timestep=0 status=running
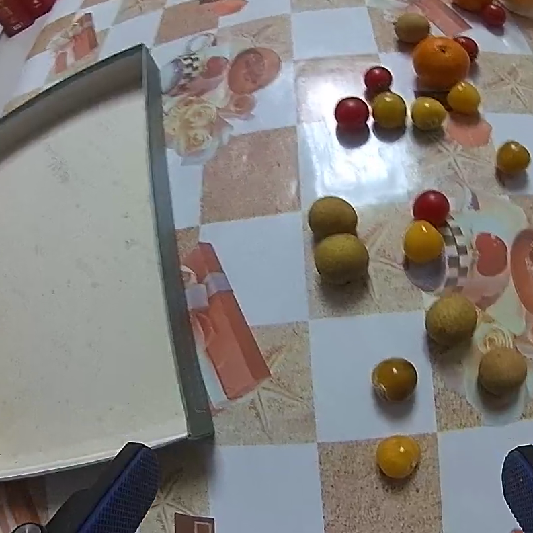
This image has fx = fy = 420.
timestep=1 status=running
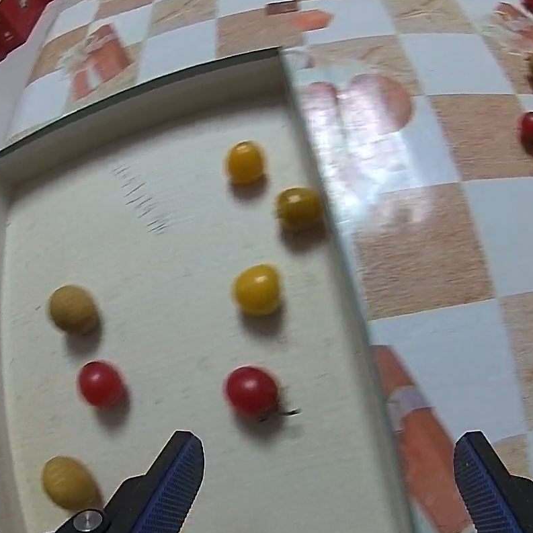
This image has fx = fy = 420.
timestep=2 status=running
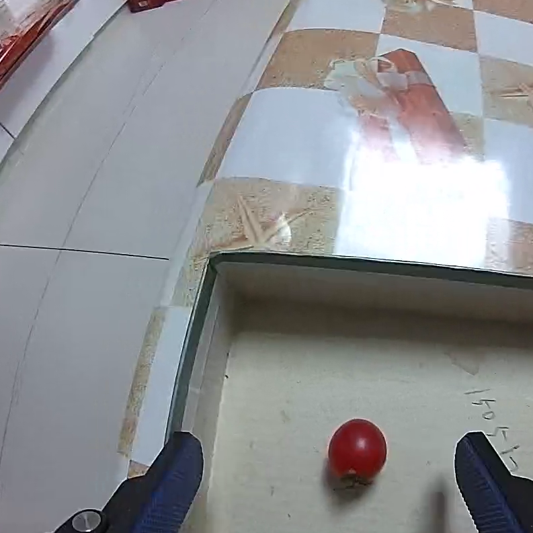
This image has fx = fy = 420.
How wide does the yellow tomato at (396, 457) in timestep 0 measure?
23 millimeters
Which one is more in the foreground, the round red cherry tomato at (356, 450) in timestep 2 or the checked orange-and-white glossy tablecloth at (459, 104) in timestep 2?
the round red cherry tomato
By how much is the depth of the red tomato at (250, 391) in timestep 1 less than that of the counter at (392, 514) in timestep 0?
38 millimeters
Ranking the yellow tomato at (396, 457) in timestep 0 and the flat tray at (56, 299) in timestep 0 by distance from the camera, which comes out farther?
the flat tray
